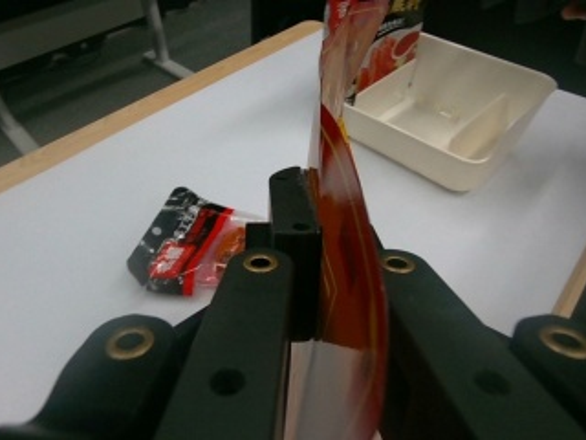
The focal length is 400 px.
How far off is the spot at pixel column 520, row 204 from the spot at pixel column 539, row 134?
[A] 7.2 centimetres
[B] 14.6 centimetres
B
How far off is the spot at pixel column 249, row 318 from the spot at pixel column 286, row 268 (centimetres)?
1.6 centimetres
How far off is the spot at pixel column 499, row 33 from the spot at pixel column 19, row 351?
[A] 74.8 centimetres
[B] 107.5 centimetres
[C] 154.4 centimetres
A
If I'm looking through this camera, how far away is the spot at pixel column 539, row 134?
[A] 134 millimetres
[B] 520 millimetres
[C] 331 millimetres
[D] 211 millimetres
B
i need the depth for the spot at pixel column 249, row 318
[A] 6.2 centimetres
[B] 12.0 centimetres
A
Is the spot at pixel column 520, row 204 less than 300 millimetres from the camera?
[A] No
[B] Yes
A
